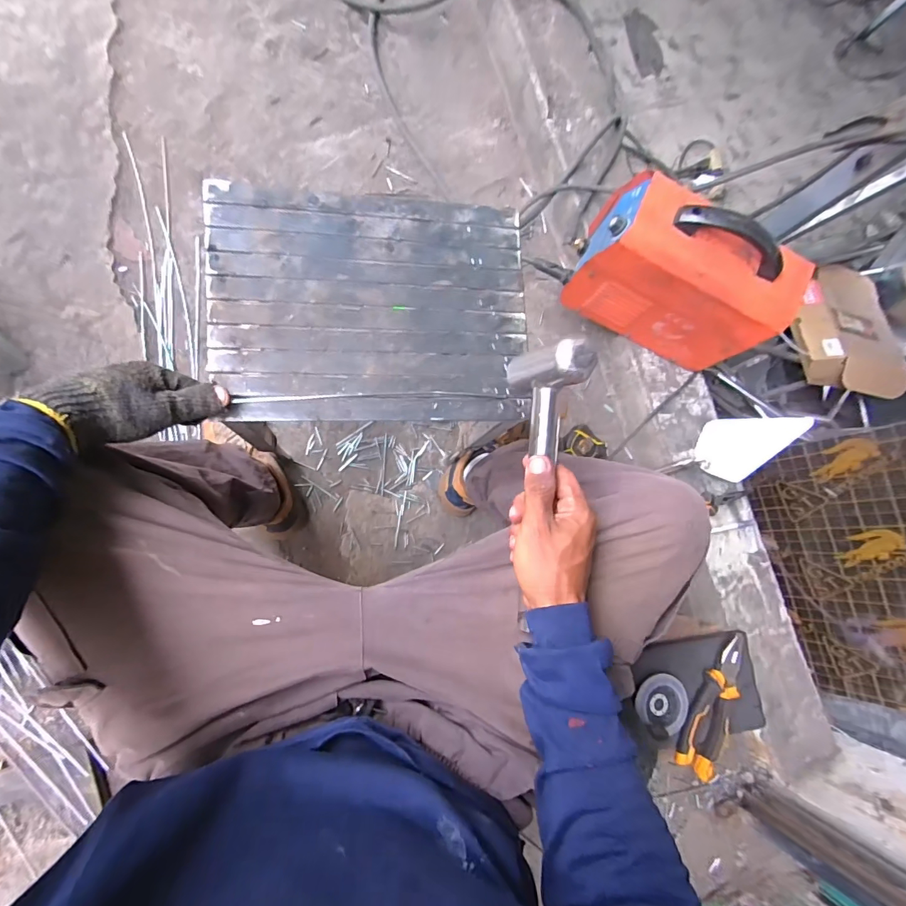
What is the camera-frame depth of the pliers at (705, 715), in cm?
58.1
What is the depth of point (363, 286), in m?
0.459
